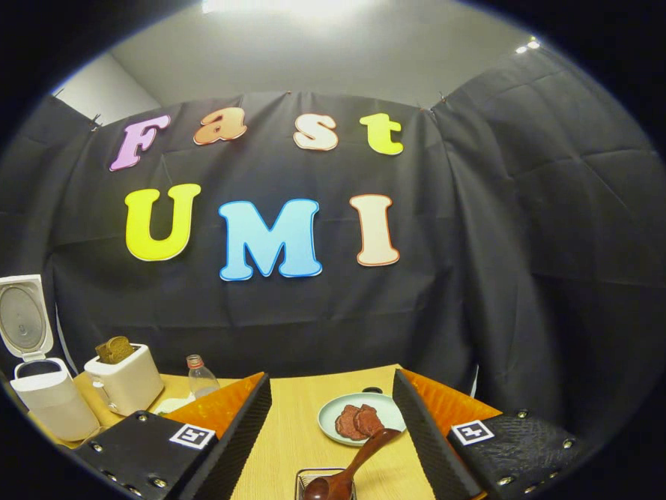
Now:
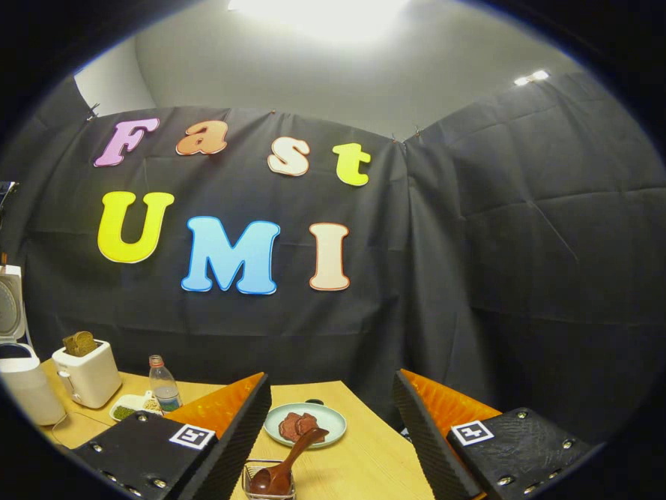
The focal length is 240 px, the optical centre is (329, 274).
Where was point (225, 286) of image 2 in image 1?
[266, 272]
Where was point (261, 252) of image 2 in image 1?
[302, 231]
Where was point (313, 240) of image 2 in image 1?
[355, 213]
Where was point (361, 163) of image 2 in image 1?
[392, 132]
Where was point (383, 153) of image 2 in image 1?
[412, 121]
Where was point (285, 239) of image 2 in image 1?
[325, 215]
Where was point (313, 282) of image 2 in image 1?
[361, 258]
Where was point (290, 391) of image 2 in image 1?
[342, 380]
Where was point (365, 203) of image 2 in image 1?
[405, 172]
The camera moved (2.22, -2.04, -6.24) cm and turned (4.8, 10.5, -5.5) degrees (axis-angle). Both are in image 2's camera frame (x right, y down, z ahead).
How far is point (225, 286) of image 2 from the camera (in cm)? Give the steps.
Same point in image 1: (266, 272)
Lens distortion: too large to triangulate
Depth by eye ≈ 77.1 cm
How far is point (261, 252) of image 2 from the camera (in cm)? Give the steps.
Same point in image 1: (302, 231)
Lens distortion: small
Corrected for the turn = (302, 231) rotated by (-4.8, -10.5, 5.5) degrees = (260, 246)
Shift in y = 246 - 252 = -6 px, too small to triangulate
Depth by eye ≈ 82.7 cm
